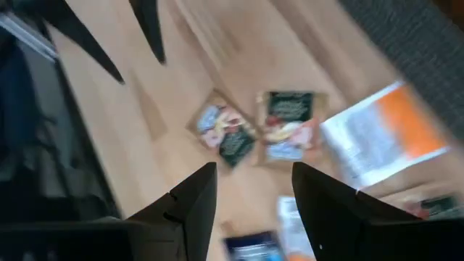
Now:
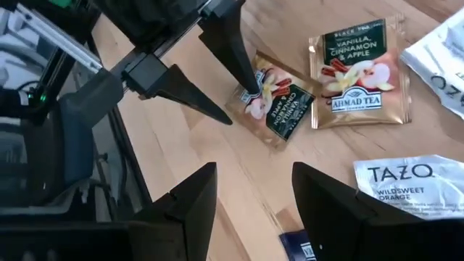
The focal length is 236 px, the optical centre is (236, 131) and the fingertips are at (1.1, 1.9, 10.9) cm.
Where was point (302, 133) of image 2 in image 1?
[245, 166]
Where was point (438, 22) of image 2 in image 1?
[346, 105]
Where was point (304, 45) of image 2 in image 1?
[254, 95]
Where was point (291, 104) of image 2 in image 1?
[239, 141]
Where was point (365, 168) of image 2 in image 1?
[285, 201]
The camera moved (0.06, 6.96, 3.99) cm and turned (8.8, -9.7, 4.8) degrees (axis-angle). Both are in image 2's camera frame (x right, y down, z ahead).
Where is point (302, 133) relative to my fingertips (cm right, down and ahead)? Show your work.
Match in image 1: (245, 166)
Lens distortion: small
Without the rotation = (245, 166) rotated by (-8.8, 9.7, -4.8) degrees = (291, 203)
Shift in y = 203 − 133 = 70 px
Pixels from centre = 203 − 131 = 72 px
Depth = (focal length × move down − pixels from centre × move ahead) / shift = (236 × 6.96 − 72 × 3.99) / 70 = (1642.56 − 287.28) / 70 = 1355.28 / 70 = 19.4 cm
Right of the camera = (x − centre x) × depth / focal length = (302 − 236) × 19.4 / 236 = 5.4 cm
Down from the camera = (y − centre y) × depth / focal length = (133 − 131) × 19.4 / 236 = 0.2 cm
From the fingertips = (right, down, depth) − fingertips = (5.4, 0.2, 19.4) − (1.1, 1.9, 10.9) = (4.3, -1.7, 8.5) cm
Between the fingers? no
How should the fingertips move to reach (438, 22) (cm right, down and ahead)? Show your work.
Match in image 1: (346, 105)
Lens distortion: small
Without the rotation = (346, 105) rotated by (-8.8, 9.7, -4.8) degrees = (397, 129)
Shift in y = 129 − 22 = 107 px
Pixels from centre = 129 − 131 = -2 px
Depth = (focal length × move down − pixels from centre × move ahead) / shift = (236 × 6.96 − (-2) × 3.99) / 107 = (1642.56 − (-7.98)) / 107 = 1650.54 / 107 = 15.4 cm
Right of the camera = (x − centre x) × depth / focal length = (438 − 236) × 15.4 / 236 = 13.2 cm
Down from the camera = (y − centre y) × depth / focal length = (22 − 131) × 15.4 / 236 = -7.1 cm
From the fingertips = (right, down, depth) − fingertips = (13.2, -7.1, 15.4) − (1.1, 1.9, 10.9) = (12.1, -9.0, 4.5) cm
Between the fingers? no
